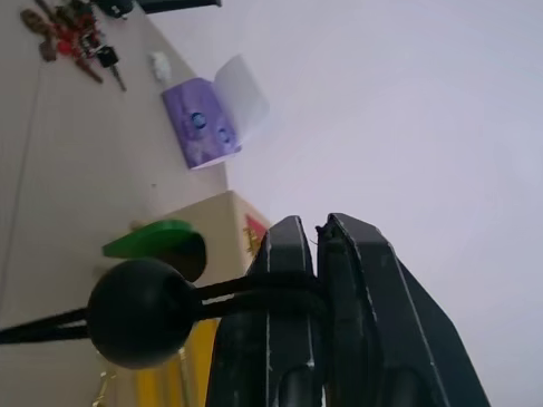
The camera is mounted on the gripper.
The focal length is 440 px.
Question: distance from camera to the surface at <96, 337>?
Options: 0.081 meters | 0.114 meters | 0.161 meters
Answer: 0.081 meters

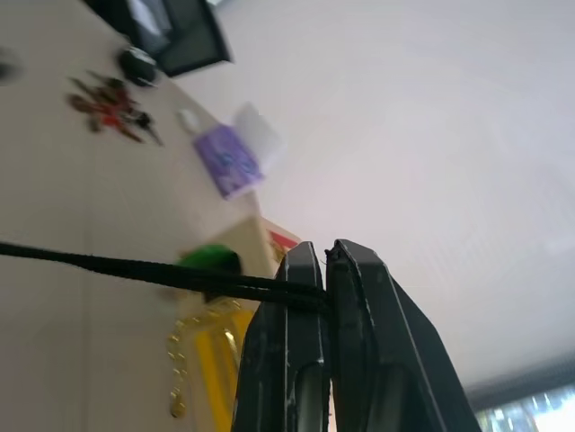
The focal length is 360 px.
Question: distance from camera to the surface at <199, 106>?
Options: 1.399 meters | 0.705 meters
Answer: 0.705 meters

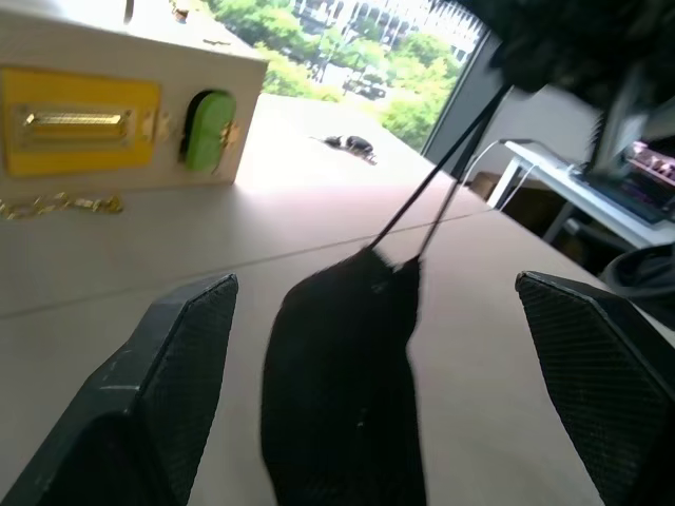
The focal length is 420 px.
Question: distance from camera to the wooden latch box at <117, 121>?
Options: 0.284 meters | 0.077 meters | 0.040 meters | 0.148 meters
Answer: 0.284 meters

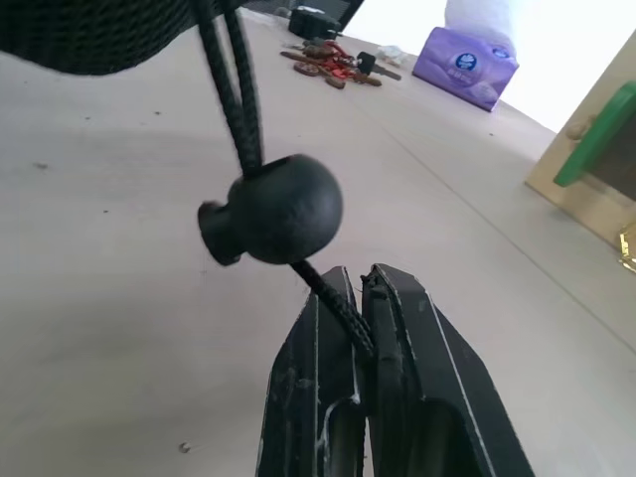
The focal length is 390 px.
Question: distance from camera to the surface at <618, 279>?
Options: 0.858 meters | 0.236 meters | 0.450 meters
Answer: 0.236 meters

